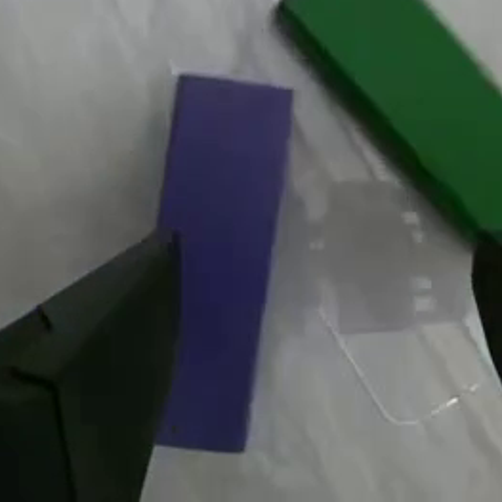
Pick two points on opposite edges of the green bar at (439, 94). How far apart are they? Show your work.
Actual size ≈ 2.5 cm
Endpoints: (386, 140), (476, 63)
Size in pixels = √((476 - 386)² + (140 - 63)²) = 118 px
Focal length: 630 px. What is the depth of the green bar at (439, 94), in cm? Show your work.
Depth = focal length · actual size / size in pixels = 630 · 2.5 / 118 = 13.3 cm
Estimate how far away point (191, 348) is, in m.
0.130
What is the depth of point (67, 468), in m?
0.061
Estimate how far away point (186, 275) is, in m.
0.131
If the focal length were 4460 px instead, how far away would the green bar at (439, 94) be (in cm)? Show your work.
Depth = focal length · actual size / size in pixels = 4460 · 2.5 / 118 = 94.5 cm
